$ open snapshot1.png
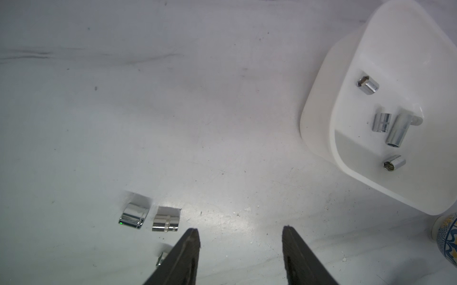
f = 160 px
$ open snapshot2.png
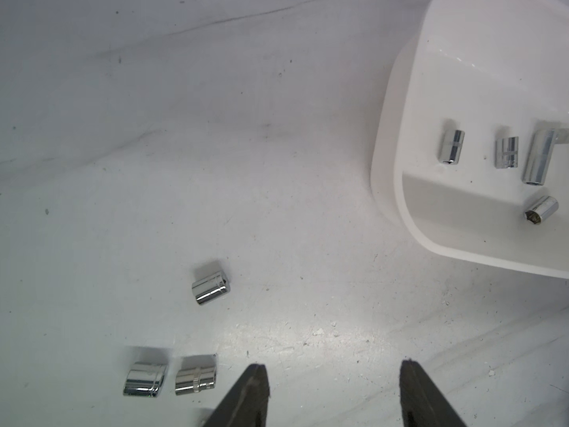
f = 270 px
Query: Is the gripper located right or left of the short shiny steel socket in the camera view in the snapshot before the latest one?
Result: left
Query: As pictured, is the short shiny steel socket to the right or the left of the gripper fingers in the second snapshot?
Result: right
